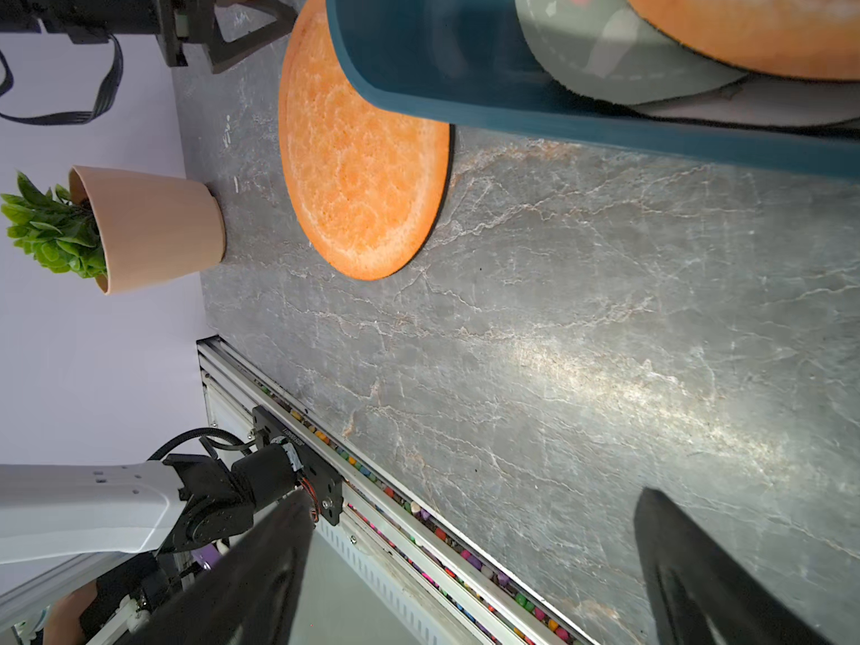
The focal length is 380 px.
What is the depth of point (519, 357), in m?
0.245
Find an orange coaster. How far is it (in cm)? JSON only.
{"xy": [366, 158], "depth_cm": 28.3}
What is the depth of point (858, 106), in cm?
11.7
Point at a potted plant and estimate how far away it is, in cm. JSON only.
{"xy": [132, 230], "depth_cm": 39.8}
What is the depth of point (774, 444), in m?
0.172
